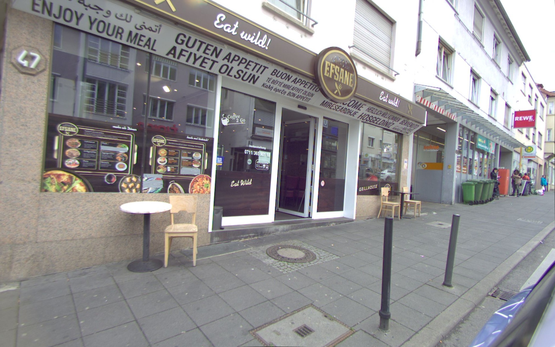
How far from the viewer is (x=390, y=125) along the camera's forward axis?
8.14 meters

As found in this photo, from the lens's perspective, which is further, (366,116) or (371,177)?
(371,177)

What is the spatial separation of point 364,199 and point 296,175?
203cm

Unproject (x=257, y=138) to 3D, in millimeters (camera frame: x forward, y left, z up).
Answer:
(14212, 777, 1512)

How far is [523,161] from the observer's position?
71.7 ft

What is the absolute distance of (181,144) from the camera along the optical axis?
14.0ft

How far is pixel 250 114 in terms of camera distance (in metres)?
8.58

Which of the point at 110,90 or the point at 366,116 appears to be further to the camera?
the point at 366,116

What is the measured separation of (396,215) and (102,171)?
7.40 metres

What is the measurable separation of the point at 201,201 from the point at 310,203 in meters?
3.05

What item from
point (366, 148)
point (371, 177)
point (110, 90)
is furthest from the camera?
point (366, 148)

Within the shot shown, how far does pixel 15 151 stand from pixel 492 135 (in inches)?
755

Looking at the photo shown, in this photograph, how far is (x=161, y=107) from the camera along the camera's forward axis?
25.8ft

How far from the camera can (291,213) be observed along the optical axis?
705cm

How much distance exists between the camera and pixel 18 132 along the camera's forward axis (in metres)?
3.06

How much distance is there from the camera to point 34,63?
10.1 feet

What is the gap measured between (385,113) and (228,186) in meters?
4.68

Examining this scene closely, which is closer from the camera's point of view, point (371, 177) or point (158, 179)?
point (158, 179)

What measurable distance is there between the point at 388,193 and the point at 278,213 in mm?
3309

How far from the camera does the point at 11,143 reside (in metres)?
3.02

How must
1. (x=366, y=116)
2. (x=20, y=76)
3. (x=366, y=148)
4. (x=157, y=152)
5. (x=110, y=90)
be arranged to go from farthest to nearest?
1. (x=366, y=148)
2. (x=366, y=116)
3. (x=110, y=90)
4. (x=157, y=152)
5. (x=20, y=76)

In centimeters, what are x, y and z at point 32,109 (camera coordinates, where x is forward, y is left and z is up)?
(313, 263, 64)

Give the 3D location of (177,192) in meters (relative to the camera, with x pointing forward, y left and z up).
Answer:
(4.25, 1.43, -0.31)
